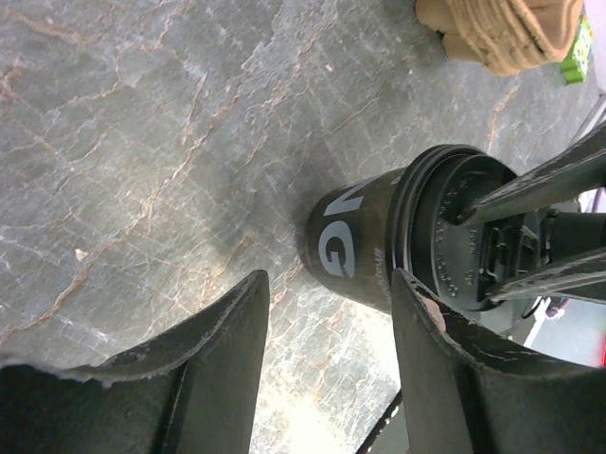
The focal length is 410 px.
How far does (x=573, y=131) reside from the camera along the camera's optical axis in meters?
0.497

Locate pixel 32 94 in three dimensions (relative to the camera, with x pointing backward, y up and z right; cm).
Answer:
(-16.2, 5.0, -10.2)

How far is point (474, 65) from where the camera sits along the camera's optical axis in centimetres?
34.7

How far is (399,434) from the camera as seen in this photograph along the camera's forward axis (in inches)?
12.01

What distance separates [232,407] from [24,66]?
149 mm

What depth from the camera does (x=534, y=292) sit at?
14.5 centimetres

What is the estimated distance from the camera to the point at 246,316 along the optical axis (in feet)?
0.356

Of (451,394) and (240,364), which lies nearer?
(451,394)

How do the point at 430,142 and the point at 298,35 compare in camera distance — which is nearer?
the point at 298,35

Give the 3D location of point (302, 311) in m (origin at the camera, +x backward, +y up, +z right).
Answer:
(-0.244, -0.050, 0.000)

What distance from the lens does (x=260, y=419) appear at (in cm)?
22.9

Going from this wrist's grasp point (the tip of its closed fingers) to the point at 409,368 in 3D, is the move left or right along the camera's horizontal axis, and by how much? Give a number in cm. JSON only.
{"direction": "right", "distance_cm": 2.0}

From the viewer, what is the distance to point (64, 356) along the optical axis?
172 millimetres

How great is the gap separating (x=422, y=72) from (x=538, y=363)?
11.07 inches

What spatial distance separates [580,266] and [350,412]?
191mm

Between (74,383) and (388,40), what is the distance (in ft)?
0.951

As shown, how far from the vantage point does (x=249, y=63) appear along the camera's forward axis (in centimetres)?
21.6

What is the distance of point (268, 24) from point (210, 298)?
148 mm

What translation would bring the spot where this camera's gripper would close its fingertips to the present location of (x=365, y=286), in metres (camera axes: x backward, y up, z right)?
(-0.030, -0.007, 0.018)

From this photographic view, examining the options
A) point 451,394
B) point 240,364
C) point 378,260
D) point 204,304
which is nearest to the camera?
point 451,394

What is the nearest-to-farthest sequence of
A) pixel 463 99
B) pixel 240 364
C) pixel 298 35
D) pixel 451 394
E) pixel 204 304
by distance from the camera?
1. pixel 451 394
2. pixel 240 364
3. pixel 204 304
4. pixel 298 35
5. pixel 463 99

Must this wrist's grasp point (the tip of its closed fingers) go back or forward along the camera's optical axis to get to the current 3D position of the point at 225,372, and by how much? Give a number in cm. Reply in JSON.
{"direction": "back", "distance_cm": 6.1}

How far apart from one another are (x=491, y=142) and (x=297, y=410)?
11.40 inches

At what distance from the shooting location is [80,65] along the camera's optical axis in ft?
0.559

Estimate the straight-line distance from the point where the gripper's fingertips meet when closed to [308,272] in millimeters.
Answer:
97

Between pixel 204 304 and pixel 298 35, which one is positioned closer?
pixel 204 304

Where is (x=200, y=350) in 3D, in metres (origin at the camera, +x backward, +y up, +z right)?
(-0.081, -0.024, -0.020)
